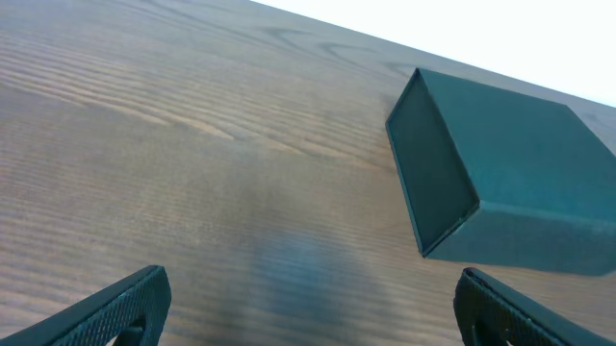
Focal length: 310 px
Horizontally speaking, is the box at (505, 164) right of the tool tip? Answer in JSON. Answer: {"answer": true}
Along the direction of approach, how far does the box lie ahead of the tips, in millimetres? Answer in JSON. Answer: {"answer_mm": 160}
